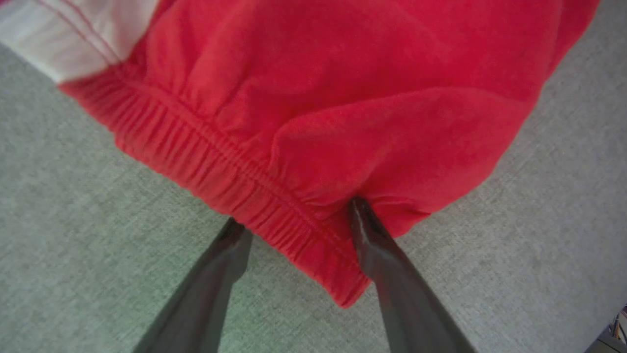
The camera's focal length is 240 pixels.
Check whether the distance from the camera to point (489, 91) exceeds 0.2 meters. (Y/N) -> N
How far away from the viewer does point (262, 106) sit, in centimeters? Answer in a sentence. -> From the lens, point (262, 106) is about 9.1 centimeters away.
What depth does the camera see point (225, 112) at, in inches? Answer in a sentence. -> The camera sees point (225, 112) at a depth of 3.5 inches.
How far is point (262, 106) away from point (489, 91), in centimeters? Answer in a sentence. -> Point (489, 91) lies at a distance from point (262, 106) of about 9.5 centimeters.
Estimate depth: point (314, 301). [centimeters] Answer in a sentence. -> Point (314, 301) is at a depth of 10.3 centimeters.
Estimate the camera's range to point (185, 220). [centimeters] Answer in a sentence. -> Point (185, 220) lies at roughly 9.5 centimeters from the camera.
